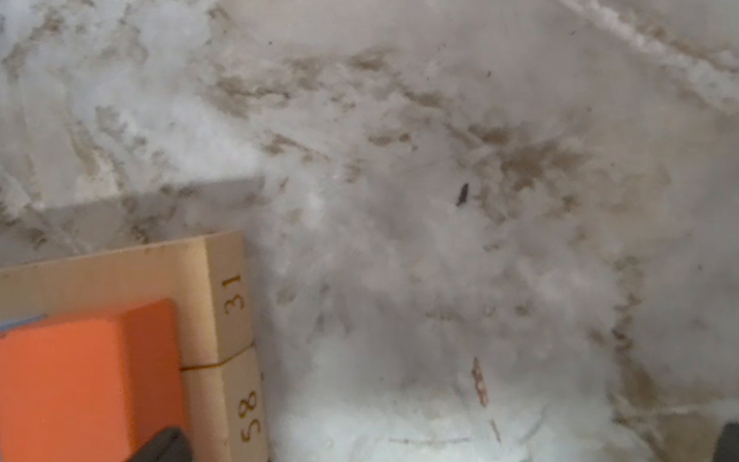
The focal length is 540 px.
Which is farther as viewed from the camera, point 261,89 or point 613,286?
point 261,89

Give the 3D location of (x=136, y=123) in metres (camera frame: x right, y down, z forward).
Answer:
(-0.055, -0.026, 0.141)

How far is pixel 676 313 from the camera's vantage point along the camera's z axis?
4.18 inches

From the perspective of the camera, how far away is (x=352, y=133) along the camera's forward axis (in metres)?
0.124

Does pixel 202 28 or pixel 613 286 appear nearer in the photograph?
pixel 613 286

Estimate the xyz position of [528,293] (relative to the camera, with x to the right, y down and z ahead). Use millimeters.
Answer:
(34, 12, 115)

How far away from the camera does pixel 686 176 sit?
103mm

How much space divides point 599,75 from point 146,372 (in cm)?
10.6

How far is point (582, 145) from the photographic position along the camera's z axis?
10.8cm

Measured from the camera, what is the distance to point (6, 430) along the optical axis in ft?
0.395

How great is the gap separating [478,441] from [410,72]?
7.6cm

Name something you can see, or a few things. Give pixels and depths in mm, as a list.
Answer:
- orange-red block (68, 421): 116 mm

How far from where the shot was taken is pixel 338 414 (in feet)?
0.431

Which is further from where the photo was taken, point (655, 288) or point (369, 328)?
point (369, 328)

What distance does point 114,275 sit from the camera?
12.8 cm

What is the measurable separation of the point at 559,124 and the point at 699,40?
3.3 centimetres

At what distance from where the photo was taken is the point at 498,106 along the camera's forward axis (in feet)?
0.371

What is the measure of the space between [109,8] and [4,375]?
79mm
